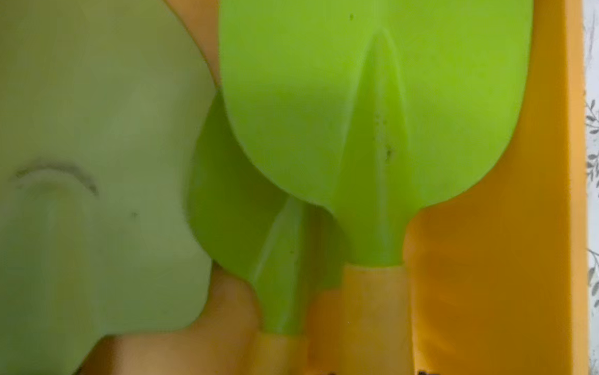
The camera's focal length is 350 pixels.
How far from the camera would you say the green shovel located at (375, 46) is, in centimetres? Estimated at 7.9 centimetres.
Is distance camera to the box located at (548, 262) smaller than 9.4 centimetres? Yes.
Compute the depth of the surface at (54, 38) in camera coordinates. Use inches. 4.1 inches.
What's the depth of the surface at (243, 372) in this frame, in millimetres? I'd say 115 millimetres.
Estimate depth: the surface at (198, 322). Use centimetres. It's about 11.4 centimetres away.
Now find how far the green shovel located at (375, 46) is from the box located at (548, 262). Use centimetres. I'd say 6.2 centimetres.
